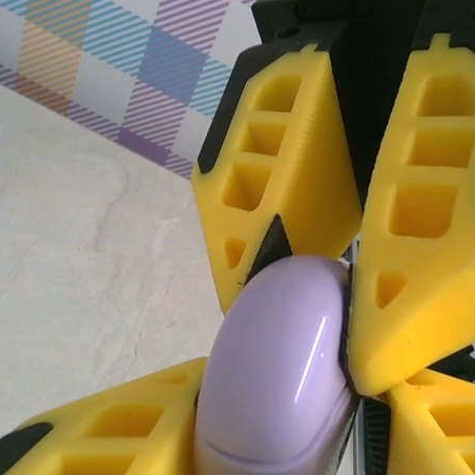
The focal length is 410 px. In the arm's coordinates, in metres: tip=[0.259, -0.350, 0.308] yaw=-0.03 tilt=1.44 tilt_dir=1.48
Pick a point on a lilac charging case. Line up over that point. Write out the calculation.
Lilac charging case: pixel (273, 412)
Where the gripper would land: (296, 380)
Error right in the picture ≈ -0.015 m
Error up in the picture ≈ -0.023 m
Picture right, in the arm's axes = (cos(yaw), sin(yaw)) = (cos(-0.03), sin(-0.03)) = (1.000, -0.030)
Picture up, in the arm's axes = (-sin(yaw), cos(yaw)) = (0.030, 1.000)
Move = error right · picture right + error up · picture up = -0.015 · (1.000, -0.030) + (-0.023) · (0.030, 1.000) = (-0.016, -0.023) m
Target = tip + move = (0.259, -0.350) + (-0.016, -0.023) = (0.243, -0.373) m
Length of the move = √((-0.016)² + (-0.023)²) = 0.028 m
Lined up before moving (within 0.02 m)? 0.028 ≥ 0.02, so no
